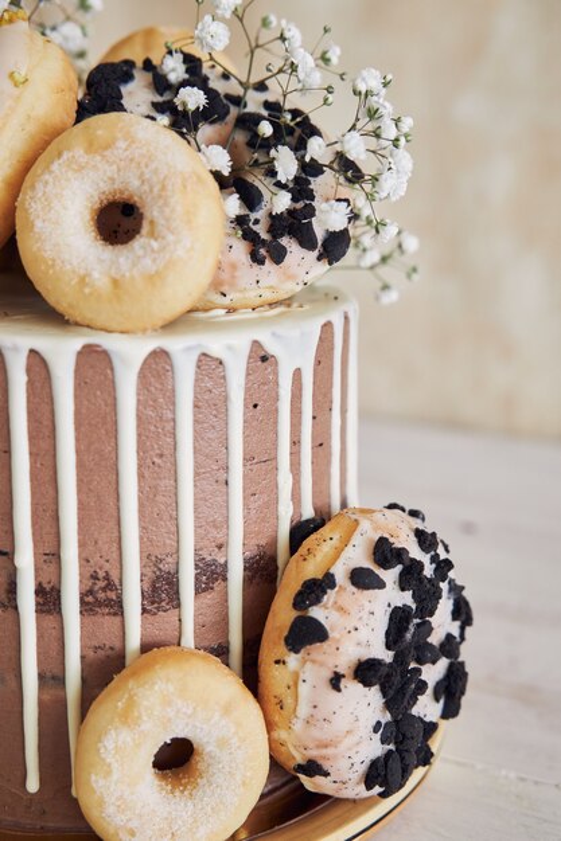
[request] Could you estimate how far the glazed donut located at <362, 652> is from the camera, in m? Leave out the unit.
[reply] 0.437
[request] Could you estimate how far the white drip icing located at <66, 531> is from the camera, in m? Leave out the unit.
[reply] 0.429
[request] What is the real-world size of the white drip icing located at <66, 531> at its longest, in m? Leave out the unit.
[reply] 0.112
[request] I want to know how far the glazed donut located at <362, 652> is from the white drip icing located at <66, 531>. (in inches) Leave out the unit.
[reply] 3.5
